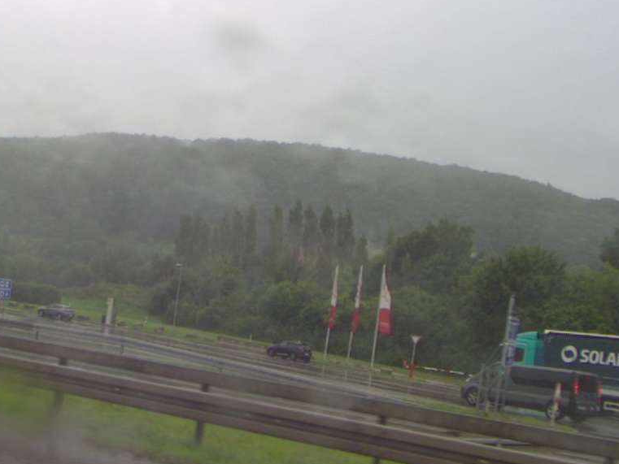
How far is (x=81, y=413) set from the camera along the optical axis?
1090 cm

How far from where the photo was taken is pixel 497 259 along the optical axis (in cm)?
8565

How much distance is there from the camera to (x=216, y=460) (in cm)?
807

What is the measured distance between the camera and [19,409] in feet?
30.7

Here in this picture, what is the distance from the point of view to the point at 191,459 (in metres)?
8.12

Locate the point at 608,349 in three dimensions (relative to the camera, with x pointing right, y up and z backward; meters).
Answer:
(14.40, -5.79, -43.50)

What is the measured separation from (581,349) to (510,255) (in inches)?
1647

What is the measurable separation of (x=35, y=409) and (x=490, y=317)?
77986mm

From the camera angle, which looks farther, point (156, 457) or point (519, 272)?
point (519, 272)

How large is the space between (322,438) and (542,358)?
136 feet

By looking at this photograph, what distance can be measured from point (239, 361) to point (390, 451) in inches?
738

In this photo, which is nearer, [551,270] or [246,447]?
[246,447]

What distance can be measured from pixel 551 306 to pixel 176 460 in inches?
2977

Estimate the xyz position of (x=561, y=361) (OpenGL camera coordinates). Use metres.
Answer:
(12.81, -6.65, -45.34)

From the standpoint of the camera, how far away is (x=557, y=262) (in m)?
84.4

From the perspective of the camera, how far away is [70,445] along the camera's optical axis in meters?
8.42

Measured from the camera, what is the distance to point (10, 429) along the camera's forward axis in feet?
27.8

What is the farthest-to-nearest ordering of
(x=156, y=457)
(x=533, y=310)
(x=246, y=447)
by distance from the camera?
(x=533, y=310) → (x=246, y=447) → (x=156, y=457)

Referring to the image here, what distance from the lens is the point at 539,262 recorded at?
8303cm

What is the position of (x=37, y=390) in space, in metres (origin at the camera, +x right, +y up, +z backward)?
(-3.52, -1.98, -9.90)

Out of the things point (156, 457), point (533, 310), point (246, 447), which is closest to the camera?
point (156, 457)

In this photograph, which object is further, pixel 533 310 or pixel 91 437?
pixel 533 310

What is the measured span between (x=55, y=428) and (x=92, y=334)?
2037 cm
